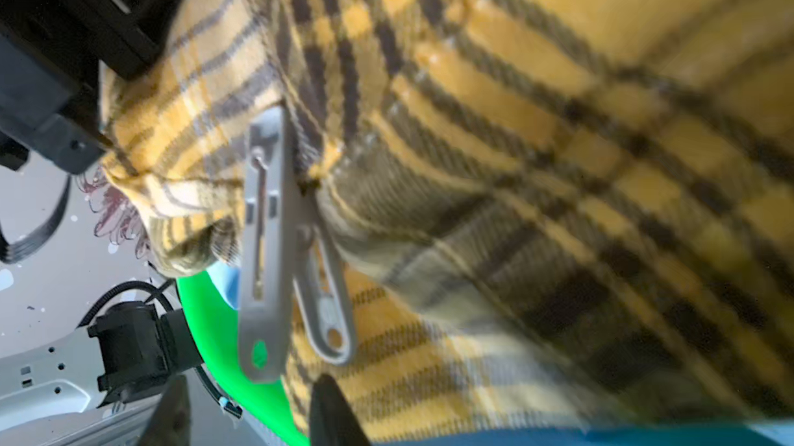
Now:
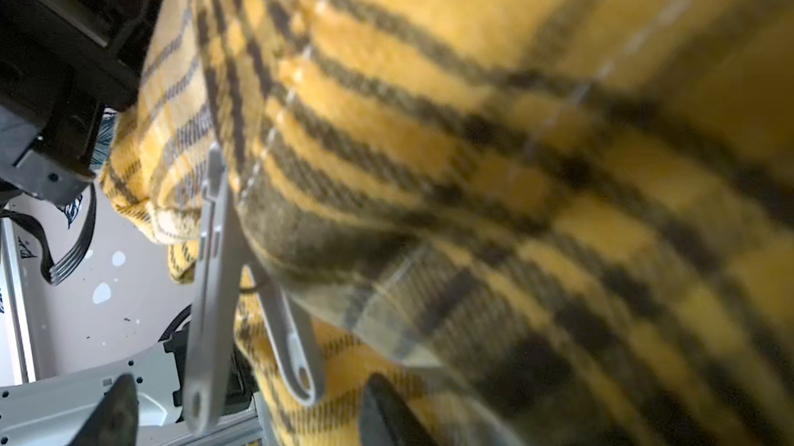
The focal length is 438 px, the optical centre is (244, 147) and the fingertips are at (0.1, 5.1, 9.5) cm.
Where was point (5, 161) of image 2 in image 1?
[28, 125]
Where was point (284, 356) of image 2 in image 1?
[312, 317]
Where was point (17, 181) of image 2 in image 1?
[34, 146]
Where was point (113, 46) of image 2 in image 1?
[135, 14]
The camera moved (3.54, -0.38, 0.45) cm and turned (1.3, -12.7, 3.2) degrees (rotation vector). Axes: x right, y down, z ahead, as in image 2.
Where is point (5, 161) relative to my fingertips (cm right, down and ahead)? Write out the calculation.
Same point in image 1: (28, 125)
Lens distortion: small
Corrected for the turn = (28, 125) rotated by (-1.3, 12.7, -3.2) degrees = (138, 145)
Parallax in x = 138 - 5 = 133 px
Pixels from centre = 138 - 244 = -106 px
Depth = (focal length * move right - pixels from centre * move ahead) / parallax = (438 * 3.54 - (-106) * 0.45) / 133 = (1550.52 - (-47.7)) / 133 = 1598.22 / 133 = 12.0 cm
Right of the camera = (x - centre x) * depth / focal length = (5 - 244) * 12.0 / 438 = -6.5 cm
Down from the camera = (y - centre y) * depth / focal length = (161 - 147) * 12.0 / 438 = 0.4 cm
Offset = (right, down, depth) - fingertips = (-6.5, 0.4, 12.0) - (0.1, 5.1, 9.5) = (-6.6, -4.7, 2.5) cm
Between the fingers? no
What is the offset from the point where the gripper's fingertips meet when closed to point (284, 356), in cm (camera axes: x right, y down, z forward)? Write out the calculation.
Same point in image 1: (312, 317)
Lens distortion: small
Corrected for the turn = (312, 317) rotated by (-1.3, 12.7, -3.2) degrees = (429, 333)
Parallax in x = 429 - 284 = 145 px
Pixels from centre = 429 - 244 = 185 px
Depth = (focal length * move right - pixels from centre * move ahead) / parallax = (438 * 3.54 - 185 * 0.45) / 145 = (1550.52 - 83.25) / 145 = 1467.27 / 145 = 10.1 cm
Right of the camera ≈ 0.9 cm
Down from the camera ≈ 4.5 cm
Offset = (right, down, depth) - fingertips = (0.9, 4.5, 10.1) - (0.1, 5.1, 9.5) = (0.8, -0.6, 0.6) cm
Between the fingers? maybe
